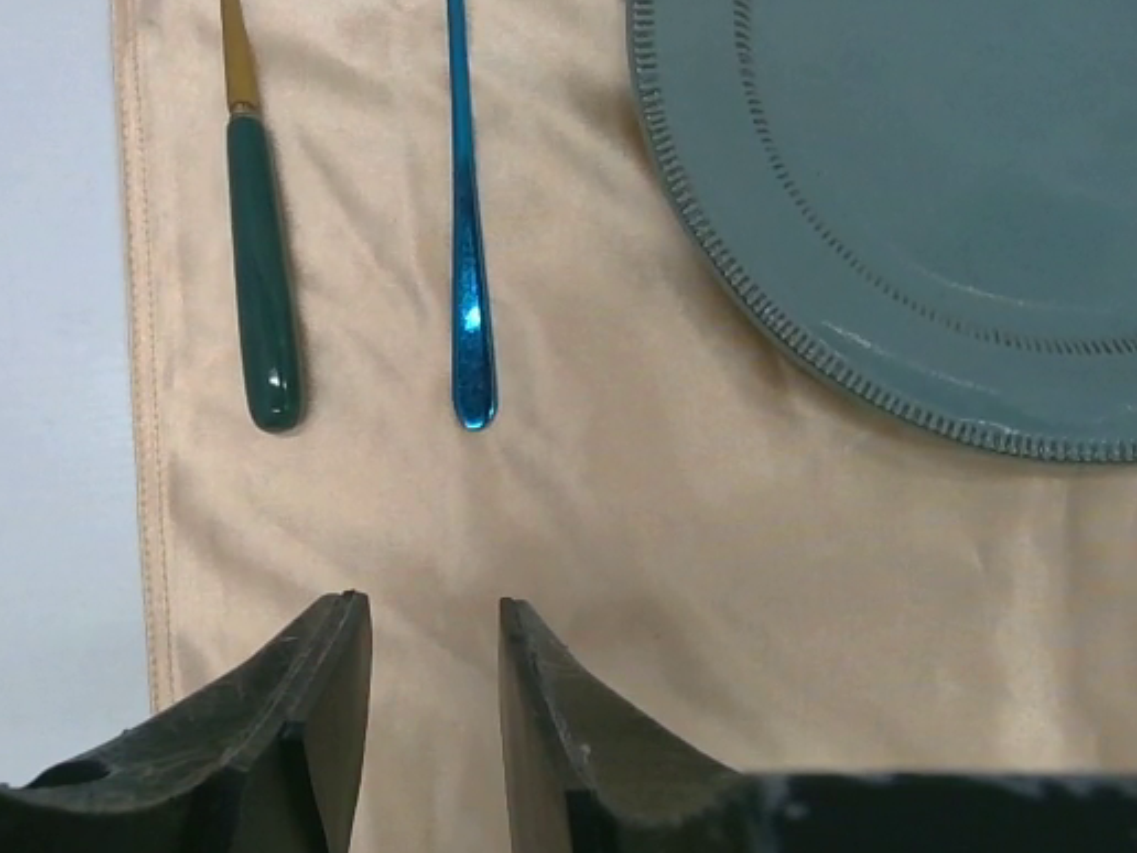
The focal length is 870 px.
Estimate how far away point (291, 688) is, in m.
0.097
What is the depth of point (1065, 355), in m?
0.205
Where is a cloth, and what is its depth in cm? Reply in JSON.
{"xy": [818, 585], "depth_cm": 22.1}
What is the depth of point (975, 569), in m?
0.218
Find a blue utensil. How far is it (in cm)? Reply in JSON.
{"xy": [472, 347], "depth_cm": 22.3}
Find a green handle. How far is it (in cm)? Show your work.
Pixel: (256, 214)
Opposite edges: (245, 116), (278, 430)
Span in pixels = √((278 - 245)² + (430 - 116)²) = 316 px
Actual span ≈ 8.1 cm
Distance = focal length × actual span / span in pixels = 870 × 8.1 / 316 = 22.3 cm
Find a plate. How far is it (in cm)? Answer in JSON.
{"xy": [906, 166], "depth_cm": 21.1}
